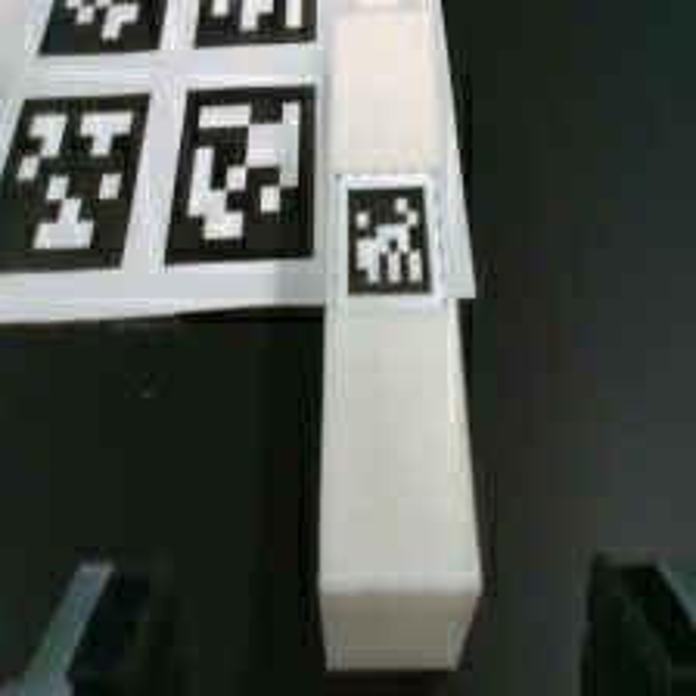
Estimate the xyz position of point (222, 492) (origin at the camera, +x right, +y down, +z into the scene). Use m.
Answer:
(-0.035, 0.022, 0.131)

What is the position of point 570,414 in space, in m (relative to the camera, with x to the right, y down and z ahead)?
(0.060, 0.011, 0.136)

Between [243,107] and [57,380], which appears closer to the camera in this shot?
[57,380]

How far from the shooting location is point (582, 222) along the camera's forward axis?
160 mm

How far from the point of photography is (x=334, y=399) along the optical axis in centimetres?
10.4

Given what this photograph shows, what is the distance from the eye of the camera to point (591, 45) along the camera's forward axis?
7.46 inches

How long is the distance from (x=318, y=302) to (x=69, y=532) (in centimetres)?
7.5

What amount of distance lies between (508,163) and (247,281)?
9.1cm

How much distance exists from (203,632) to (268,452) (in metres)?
0.030

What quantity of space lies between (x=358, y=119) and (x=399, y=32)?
0.080 ft

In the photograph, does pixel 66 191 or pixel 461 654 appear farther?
pixel 66 191

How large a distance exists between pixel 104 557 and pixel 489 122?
14.4 cm

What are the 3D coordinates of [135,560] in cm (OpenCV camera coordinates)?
(-5.5, 3.1, 12.5)

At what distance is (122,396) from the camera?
0.141 m

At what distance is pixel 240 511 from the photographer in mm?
129

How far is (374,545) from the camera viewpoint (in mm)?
94

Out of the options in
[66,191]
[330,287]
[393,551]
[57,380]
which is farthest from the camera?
[66,191]

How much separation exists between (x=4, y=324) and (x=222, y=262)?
66 mm

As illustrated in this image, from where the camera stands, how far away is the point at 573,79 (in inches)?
7.21

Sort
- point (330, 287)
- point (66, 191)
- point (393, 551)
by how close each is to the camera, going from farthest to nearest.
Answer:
point (66, 191) > point (330, 287) > point (393, 551)

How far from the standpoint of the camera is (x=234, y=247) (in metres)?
0.158

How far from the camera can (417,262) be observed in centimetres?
11.6

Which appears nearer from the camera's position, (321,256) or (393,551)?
(393,551)
